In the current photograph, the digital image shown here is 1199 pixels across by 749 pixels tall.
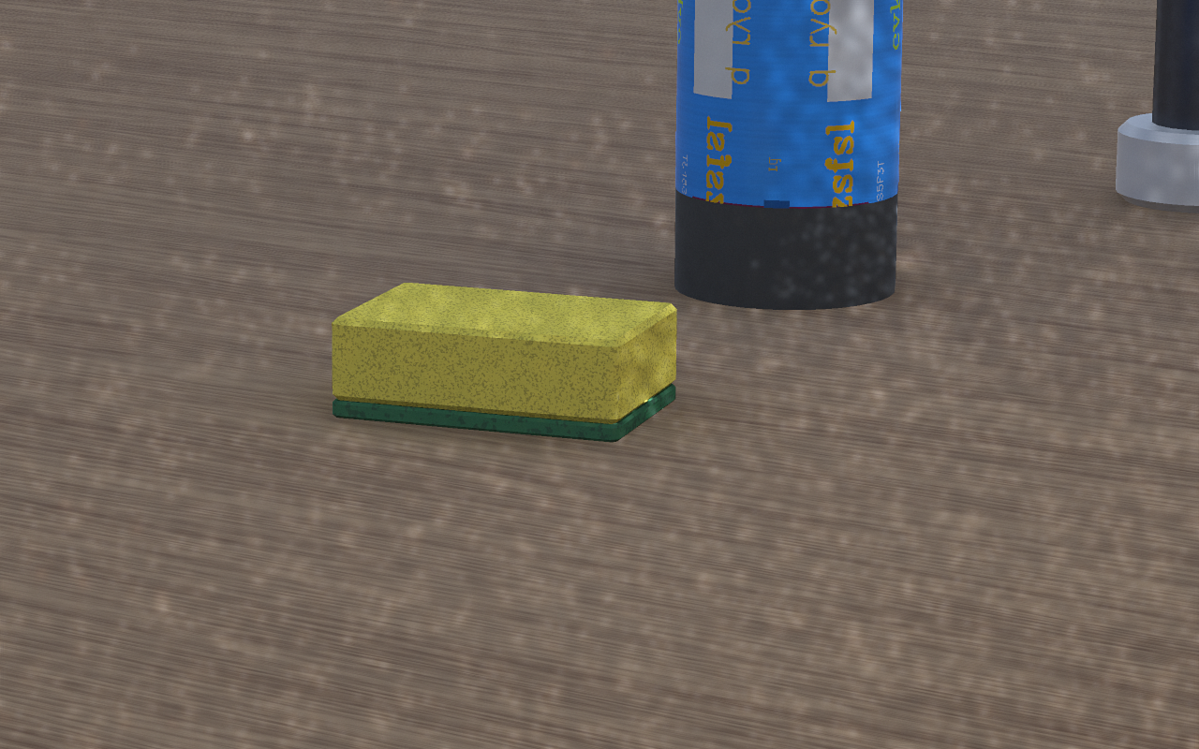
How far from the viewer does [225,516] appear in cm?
118.3

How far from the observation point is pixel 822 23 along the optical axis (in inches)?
57.57

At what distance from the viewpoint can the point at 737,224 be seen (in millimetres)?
1484

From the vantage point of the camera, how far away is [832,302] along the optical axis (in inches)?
58.62

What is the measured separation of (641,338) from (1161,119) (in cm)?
48.8

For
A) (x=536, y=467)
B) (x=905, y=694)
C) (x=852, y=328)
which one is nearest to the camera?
(x=905, y=694)

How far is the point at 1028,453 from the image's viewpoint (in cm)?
126.8

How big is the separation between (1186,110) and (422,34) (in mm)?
645

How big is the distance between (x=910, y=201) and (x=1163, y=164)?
11.4cm

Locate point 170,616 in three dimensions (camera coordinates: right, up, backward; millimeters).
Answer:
(-121, -68, -1078)

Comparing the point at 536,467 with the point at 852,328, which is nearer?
the point at 536,467

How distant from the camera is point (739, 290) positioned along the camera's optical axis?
1489 mm

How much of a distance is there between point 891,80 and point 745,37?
2.50 inches

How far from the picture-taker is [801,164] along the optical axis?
1.47 meters

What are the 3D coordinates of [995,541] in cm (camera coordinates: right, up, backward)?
(12.0, -5.1, -116.2)

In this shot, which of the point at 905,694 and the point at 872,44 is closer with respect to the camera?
the point at 905,694

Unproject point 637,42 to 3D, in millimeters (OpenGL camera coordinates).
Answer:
(22, 190, -2198)

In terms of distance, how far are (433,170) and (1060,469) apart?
0.59 m

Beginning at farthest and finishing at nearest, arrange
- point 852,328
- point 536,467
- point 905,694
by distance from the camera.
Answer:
point 852,328 → point 536,467 → point 905,694

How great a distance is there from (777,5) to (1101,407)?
22.5 cm

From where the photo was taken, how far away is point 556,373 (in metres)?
1.28

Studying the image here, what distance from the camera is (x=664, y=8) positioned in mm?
2341

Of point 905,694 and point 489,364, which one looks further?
point 489,364
